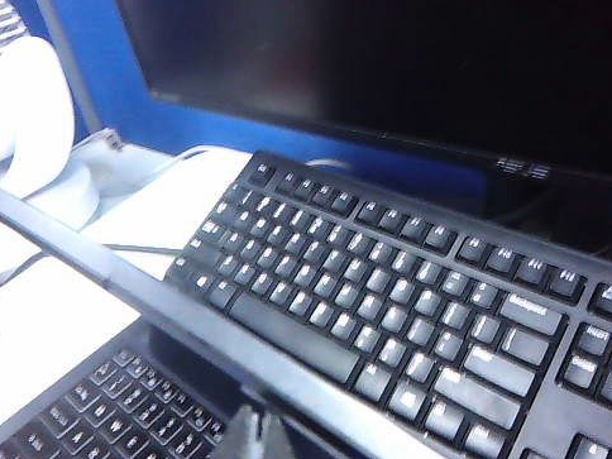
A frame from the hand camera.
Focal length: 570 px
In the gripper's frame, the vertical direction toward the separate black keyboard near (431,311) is down.
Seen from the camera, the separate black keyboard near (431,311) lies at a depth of 14.4 in.
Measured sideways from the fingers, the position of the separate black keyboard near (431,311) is 3.2 in right.
